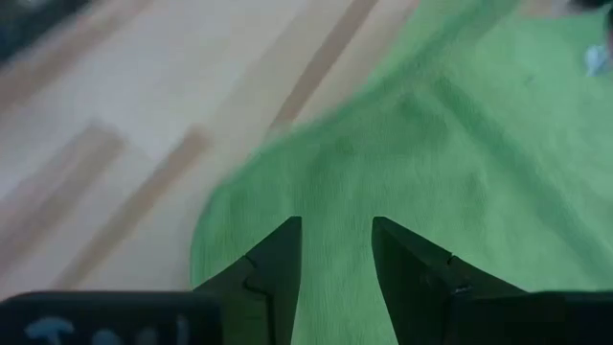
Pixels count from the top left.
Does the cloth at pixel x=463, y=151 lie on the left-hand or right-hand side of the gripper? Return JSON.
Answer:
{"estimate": "right"}
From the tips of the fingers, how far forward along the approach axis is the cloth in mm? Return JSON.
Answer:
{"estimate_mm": 109}
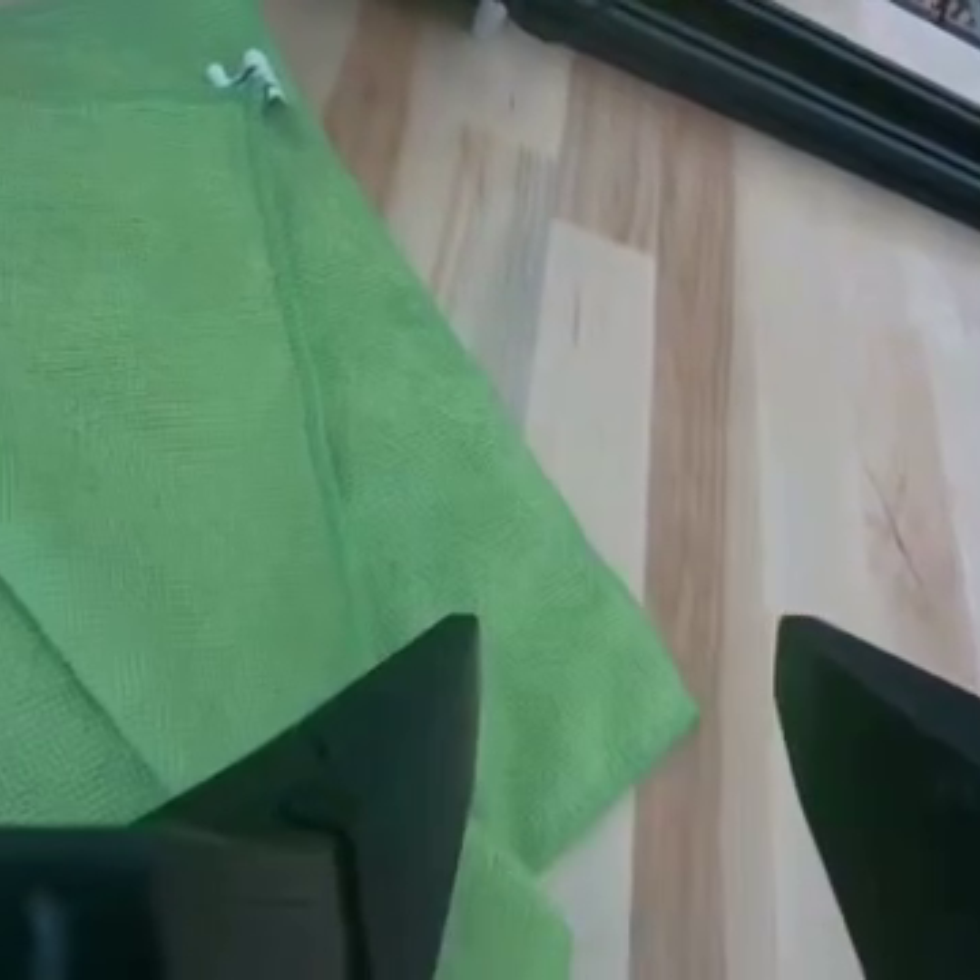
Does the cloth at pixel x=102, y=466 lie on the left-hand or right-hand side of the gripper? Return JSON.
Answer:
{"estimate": "left"}
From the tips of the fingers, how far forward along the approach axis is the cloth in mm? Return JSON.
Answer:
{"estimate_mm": 111}
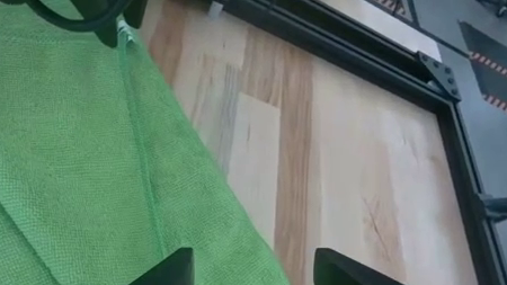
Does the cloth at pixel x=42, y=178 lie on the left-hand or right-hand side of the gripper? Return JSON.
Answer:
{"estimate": "left"}
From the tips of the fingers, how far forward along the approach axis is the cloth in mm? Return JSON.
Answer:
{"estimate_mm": 117}
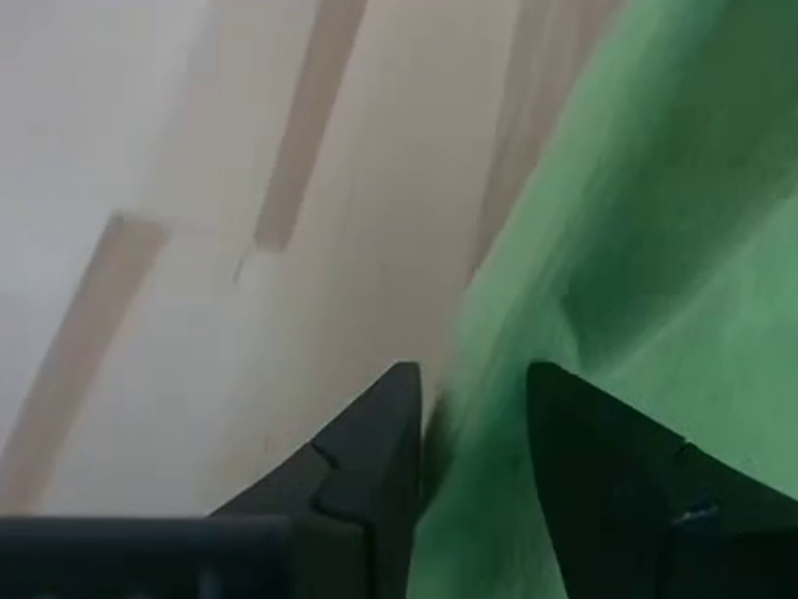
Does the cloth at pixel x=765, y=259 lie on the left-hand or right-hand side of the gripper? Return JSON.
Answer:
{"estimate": "right"}
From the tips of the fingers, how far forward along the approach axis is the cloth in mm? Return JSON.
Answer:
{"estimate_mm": 54}
